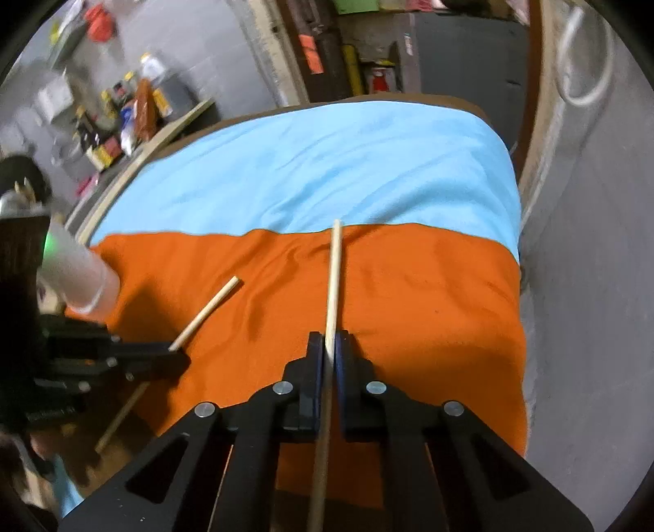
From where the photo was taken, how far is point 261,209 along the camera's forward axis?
7.13 inches

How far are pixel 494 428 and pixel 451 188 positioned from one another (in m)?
0.14

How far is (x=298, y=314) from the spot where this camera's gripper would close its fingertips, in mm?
22

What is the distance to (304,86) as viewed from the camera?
1.828 ft

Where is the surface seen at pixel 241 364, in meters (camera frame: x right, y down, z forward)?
(-0.045, 0.049, 0.125)

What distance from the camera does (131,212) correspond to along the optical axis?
0.783ft

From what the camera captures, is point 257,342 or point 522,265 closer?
point 257,342

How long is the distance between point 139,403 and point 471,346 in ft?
0.68

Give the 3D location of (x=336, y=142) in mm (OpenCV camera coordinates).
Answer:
(10, -108, 188)

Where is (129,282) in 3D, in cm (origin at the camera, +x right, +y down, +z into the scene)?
(-18.8, 0.9, 18.8)

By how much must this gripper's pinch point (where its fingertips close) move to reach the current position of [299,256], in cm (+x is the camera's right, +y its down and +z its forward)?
(-1.6, -4.7, 2.5)

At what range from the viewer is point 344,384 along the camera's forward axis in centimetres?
8.4

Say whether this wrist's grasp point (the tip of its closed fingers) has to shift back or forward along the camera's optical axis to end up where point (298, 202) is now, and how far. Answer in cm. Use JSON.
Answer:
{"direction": "forward", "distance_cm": 4.5}

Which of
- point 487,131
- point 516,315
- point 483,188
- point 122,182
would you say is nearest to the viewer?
point 516,315

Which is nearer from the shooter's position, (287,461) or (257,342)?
(287,461)

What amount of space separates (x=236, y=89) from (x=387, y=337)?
2.380ft

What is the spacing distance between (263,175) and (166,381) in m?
0.18

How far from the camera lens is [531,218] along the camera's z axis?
2.114 ft

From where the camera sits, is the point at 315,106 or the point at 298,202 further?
the point at 315,106

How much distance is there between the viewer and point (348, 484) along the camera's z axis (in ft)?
0.27

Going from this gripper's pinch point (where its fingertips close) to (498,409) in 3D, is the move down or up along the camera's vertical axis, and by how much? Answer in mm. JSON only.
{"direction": "down", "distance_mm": 29}

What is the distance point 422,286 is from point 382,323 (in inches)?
1.16

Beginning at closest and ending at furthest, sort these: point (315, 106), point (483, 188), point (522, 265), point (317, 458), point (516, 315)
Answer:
point (317, 458), point (516, 315), point (483, 188), point (315, 106), point (522, 265)

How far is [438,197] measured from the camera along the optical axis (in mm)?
145

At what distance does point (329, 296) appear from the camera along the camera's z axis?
5.08 inches

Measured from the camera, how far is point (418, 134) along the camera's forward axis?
17.0 centimetres

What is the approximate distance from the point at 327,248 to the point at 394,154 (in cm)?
9.0
